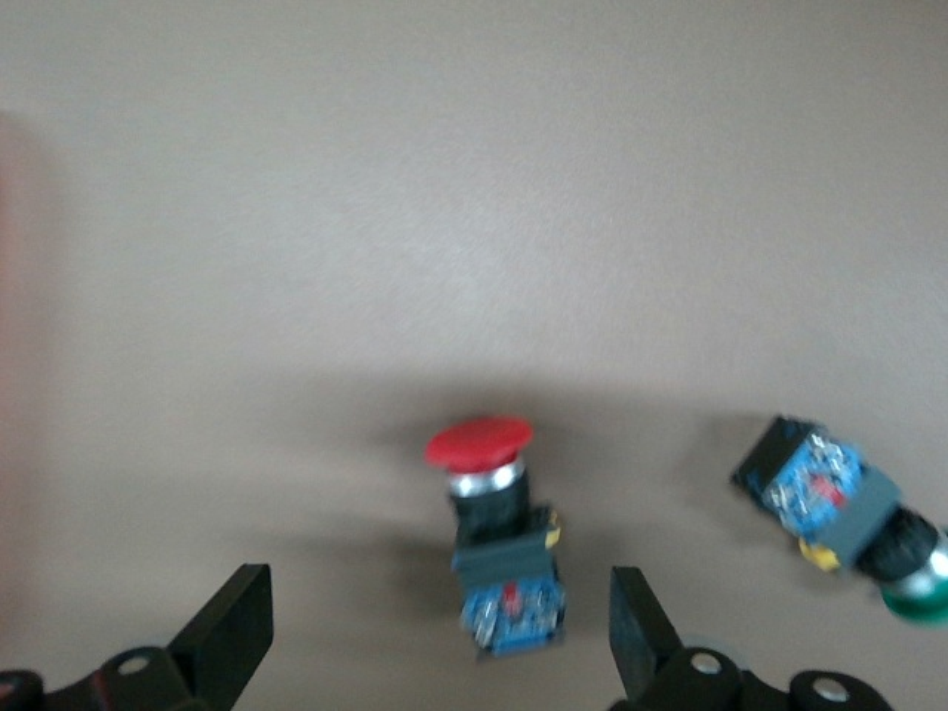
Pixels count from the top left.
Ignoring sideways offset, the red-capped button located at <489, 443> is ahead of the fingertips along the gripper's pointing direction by 4 cm.
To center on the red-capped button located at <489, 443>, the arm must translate right.
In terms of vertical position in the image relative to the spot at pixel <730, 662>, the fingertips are further up.
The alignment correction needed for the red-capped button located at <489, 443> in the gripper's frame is 1 cm right and 3 cm up.
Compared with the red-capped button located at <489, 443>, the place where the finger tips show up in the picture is lower.
